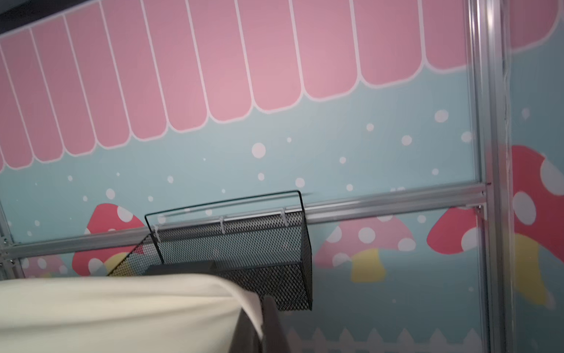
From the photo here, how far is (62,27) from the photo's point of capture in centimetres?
54.1

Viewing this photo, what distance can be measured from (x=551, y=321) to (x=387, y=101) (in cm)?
37.9

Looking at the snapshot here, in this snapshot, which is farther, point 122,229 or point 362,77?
point 122,229

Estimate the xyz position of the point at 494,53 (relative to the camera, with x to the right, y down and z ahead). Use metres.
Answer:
(0.323, -0.175, 0.407)

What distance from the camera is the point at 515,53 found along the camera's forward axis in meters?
0.372

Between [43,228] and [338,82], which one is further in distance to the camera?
[43,228]

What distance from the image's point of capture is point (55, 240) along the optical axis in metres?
0.624

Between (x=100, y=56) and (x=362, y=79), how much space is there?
1.926 feet

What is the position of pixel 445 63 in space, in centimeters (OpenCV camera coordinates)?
(28.2, -18.3, 45.4)

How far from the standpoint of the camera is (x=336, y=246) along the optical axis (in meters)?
0.544

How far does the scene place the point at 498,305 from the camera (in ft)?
1.570

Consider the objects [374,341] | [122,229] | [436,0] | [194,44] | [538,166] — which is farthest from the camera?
[122,229]

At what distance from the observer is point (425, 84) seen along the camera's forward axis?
0.465 metres

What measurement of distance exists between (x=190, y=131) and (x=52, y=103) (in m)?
0.383

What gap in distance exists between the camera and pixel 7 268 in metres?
0.653

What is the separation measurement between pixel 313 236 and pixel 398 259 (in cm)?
17.5

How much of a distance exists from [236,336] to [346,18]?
20.50 inches

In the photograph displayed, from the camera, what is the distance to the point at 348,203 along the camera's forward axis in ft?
1.613

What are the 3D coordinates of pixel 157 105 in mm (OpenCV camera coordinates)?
(-289, -153, 548)

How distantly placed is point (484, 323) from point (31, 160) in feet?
3.675

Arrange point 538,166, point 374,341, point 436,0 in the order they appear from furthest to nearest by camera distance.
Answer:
point 374,341
point 436,0
point 538,166

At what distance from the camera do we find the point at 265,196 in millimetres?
550

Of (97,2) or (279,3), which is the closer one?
(279,3)
